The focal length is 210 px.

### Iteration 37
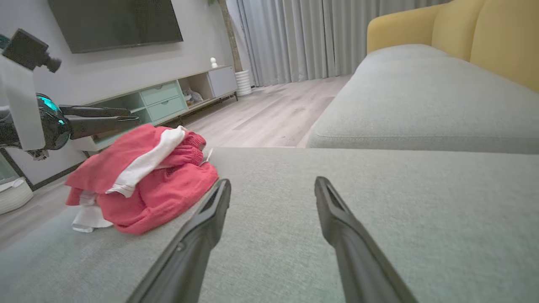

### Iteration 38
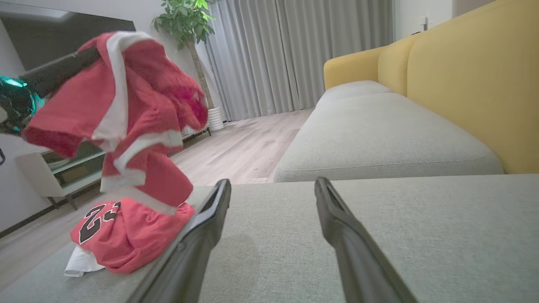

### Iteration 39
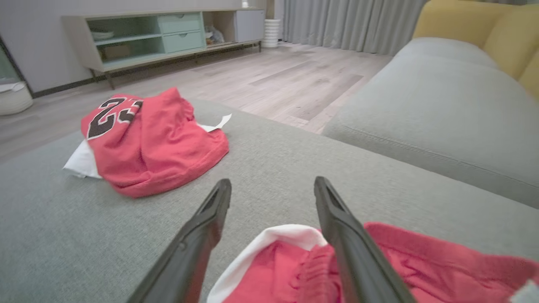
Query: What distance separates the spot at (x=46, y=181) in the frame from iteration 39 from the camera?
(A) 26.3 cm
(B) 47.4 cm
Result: A
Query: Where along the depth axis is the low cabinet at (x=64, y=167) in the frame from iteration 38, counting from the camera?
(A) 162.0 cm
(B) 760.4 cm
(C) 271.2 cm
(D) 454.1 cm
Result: A
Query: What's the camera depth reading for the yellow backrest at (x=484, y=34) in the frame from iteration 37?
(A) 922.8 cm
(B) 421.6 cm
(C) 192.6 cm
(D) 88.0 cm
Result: D
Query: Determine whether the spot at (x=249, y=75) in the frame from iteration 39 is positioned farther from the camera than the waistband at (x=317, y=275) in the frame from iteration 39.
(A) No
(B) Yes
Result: B
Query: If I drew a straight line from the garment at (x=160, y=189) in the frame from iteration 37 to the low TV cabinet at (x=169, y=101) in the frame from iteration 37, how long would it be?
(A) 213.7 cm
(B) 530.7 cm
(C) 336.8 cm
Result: A
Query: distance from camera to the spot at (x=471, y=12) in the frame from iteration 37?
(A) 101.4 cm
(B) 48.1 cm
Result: A
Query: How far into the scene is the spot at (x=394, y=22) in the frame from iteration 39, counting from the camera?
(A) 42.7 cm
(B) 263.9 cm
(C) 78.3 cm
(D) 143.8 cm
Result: B
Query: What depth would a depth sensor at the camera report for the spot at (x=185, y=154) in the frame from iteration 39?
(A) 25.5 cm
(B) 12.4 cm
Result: A
